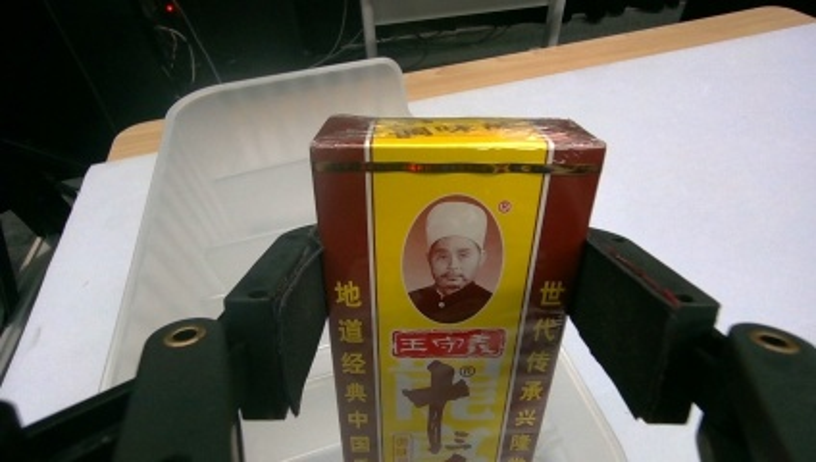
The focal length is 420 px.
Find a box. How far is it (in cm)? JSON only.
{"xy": [455, 197], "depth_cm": 8.2}
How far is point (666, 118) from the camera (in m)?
0.34
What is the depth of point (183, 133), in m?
0.21
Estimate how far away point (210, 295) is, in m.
0.18
